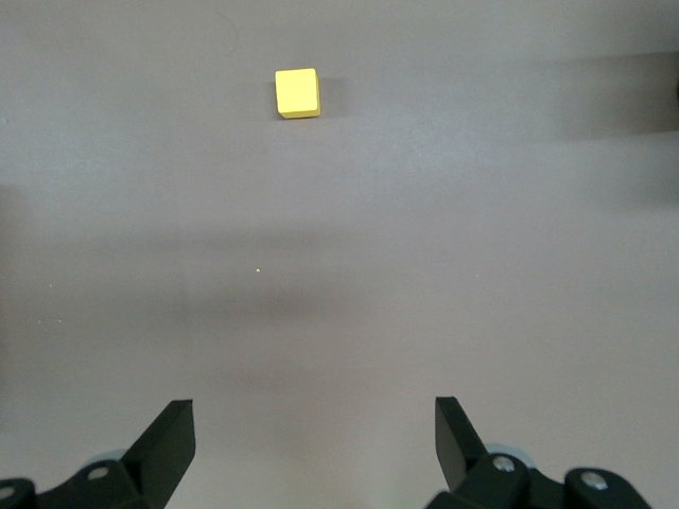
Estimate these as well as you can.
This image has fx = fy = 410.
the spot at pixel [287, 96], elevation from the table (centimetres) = 5
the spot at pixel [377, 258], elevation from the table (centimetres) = 0
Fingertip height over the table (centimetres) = 42
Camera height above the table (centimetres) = 58
